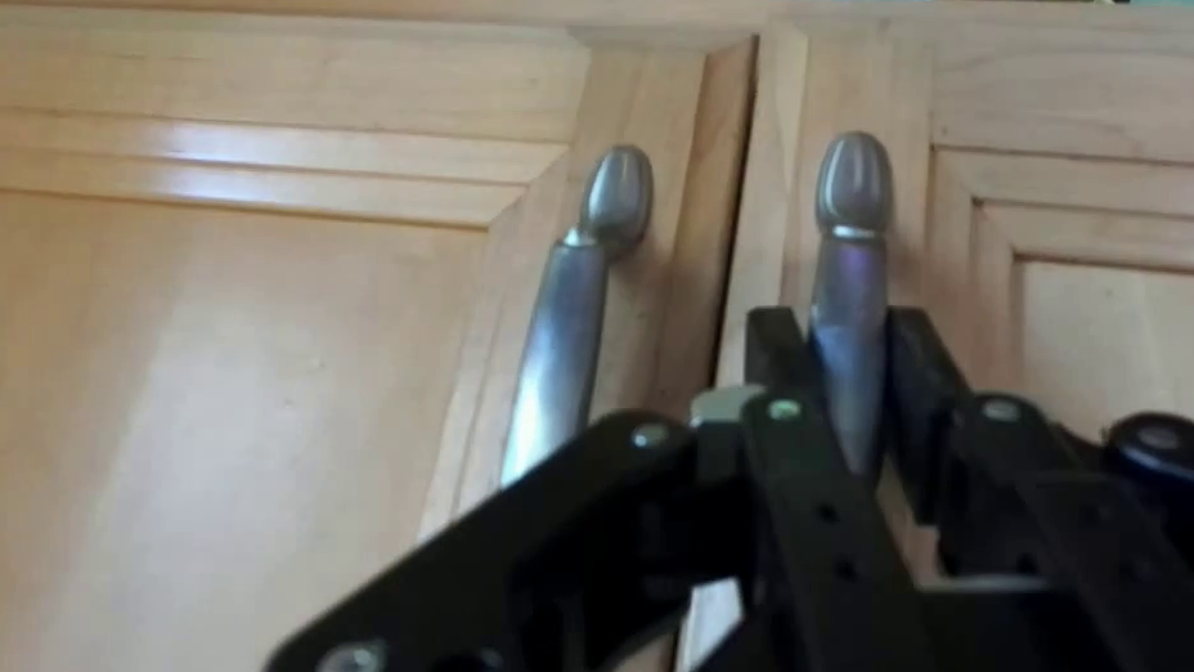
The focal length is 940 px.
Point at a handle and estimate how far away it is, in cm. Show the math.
Pixel: (851, 263)
Edge pixels: (810, 305), (886, 309)
Apparent span = √((886 - 810)² + (309 - 305)²) = 76 px
Physical span ≈ 1.4 cm
Distance = focal length × physical span / apparent span = 940 × 1.4 / 76 = 17.3 cm
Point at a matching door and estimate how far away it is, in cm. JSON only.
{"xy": [140, 412], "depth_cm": 22.3}
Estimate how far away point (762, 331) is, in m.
0.157
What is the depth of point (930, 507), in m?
0.142
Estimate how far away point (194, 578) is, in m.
0.206
